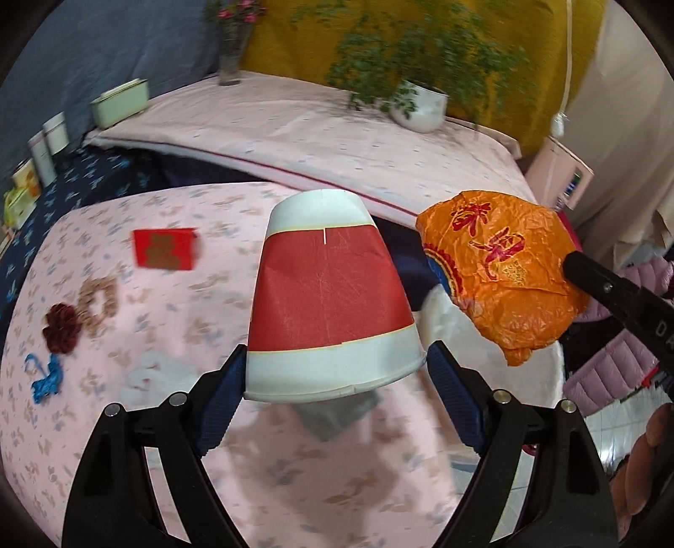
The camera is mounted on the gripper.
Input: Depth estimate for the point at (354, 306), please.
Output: 10.0 centimeters
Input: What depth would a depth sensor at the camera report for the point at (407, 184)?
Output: 42.4 centimeters
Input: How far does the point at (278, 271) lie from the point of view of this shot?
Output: 10.3 centimeters
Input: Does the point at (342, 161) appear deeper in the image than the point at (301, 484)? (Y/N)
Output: Y
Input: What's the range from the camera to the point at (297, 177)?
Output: 40.5 centimeters
